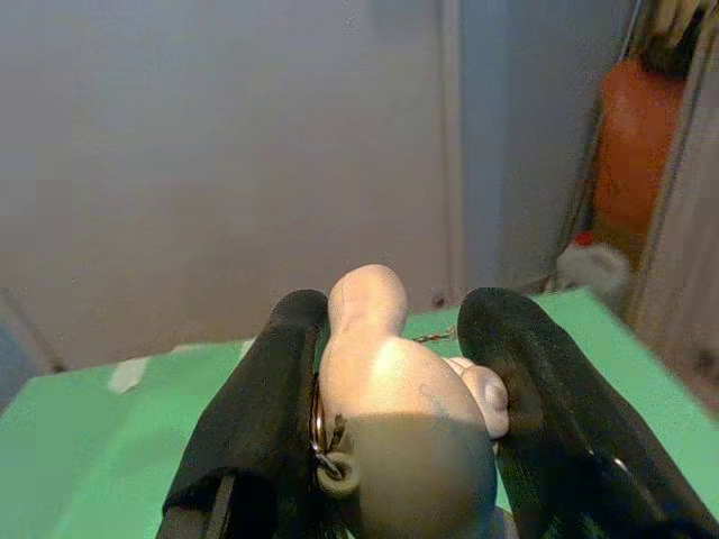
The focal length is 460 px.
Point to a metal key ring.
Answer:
(320, 431)

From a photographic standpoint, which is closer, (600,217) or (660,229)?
(660,229)

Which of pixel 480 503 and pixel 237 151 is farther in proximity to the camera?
pixel 237 151

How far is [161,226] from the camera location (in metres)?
0.85

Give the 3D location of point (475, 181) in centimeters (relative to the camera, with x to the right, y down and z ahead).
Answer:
(24.4, -19.1, 100.0)

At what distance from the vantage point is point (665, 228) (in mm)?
798

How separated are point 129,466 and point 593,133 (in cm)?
105.9

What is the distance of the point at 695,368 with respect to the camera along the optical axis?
2.720 feet

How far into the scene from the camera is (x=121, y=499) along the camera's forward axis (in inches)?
13.27

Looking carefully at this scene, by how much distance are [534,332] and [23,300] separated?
3.337ft

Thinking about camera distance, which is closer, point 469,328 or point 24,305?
point 469,328

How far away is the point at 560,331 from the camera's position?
0.07 meters

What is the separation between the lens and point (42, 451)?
38.1 centimetres

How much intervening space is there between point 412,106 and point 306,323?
87.2 centimetres

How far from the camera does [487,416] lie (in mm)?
71

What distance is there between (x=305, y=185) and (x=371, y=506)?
86.1 centimetres

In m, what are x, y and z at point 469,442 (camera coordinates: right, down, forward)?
(0.014, 0.024, 0.063)

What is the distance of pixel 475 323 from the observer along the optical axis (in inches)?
3.62
